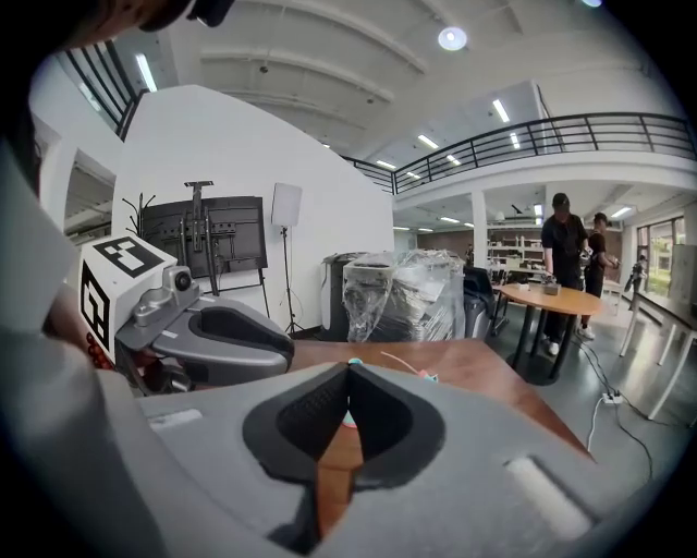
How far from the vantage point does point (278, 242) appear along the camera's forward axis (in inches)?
61.38

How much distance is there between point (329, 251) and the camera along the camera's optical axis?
1.946 meters

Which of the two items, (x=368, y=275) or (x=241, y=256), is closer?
(x=368, y=275)

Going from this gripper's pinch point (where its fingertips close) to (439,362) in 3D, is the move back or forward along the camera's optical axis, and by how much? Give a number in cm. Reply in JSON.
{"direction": "forward", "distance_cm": 34.0}

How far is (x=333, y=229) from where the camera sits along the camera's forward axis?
6.470 feet

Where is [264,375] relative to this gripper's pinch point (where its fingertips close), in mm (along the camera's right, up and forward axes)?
(-51, -12, -12)

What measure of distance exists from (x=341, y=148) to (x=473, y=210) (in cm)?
397.4

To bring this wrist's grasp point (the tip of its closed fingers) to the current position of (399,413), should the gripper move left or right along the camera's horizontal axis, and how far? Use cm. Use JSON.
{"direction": "right", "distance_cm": 2.7}

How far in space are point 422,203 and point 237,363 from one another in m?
4.785

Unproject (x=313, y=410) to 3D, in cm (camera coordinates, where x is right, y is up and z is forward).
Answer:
(-1.7, -6.0, 6.3)

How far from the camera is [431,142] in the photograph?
11.918 feet

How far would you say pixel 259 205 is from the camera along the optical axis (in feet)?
4.428

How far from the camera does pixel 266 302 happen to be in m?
1.539

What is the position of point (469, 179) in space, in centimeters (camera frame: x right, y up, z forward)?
(251.3, 211.4, 270.7)

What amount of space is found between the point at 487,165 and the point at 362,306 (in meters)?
3.934

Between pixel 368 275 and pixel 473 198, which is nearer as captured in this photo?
pixel 368 275

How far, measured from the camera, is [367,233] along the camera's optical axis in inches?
92.72

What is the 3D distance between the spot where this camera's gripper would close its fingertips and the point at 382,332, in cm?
73.0

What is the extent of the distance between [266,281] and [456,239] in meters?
6.008

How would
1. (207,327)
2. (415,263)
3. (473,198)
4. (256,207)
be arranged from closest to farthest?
(207,327) < (415,263) < (256,207) < (473,198)

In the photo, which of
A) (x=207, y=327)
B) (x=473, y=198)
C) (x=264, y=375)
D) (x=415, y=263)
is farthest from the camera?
(x=473, y=198)

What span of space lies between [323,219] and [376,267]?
1.381 m

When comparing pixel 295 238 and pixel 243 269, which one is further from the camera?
pixel 295 238

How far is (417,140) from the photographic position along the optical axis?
3776mm

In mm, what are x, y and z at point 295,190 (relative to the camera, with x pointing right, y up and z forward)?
(-516, 842, 1400)

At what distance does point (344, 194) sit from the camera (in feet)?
6.801

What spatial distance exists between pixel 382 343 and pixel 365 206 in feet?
7.174
